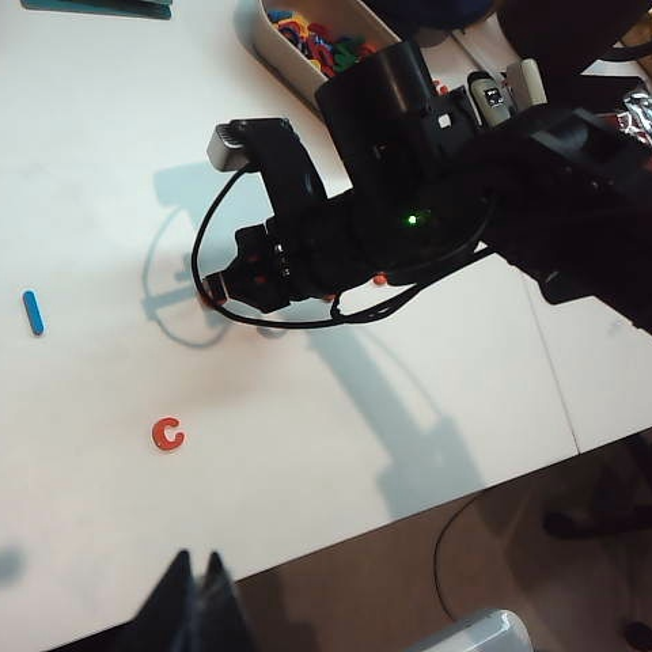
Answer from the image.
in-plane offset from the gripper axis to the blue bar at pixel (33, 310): Left by 6 inches, down by 5 inches.
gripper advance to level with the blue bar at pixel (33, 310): 13 inches.
